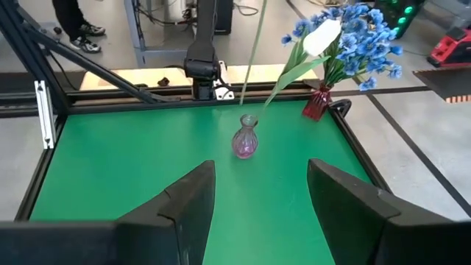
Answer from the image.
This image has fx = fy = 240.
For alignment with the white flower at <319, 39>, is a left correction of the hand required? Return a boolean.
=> false
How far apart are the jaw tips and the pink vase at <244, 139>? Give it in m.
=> 0.418 m
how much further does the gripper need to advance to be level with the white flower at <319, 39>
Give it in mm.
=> 298 mm
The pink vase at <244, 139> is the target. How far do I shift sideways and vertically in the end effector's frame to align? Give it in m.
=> right 0.011 m and down 0.147 m
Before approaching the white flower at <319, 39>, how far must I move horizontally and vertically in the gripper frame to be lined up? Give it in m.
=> right 0.120 m and up 0.058 m
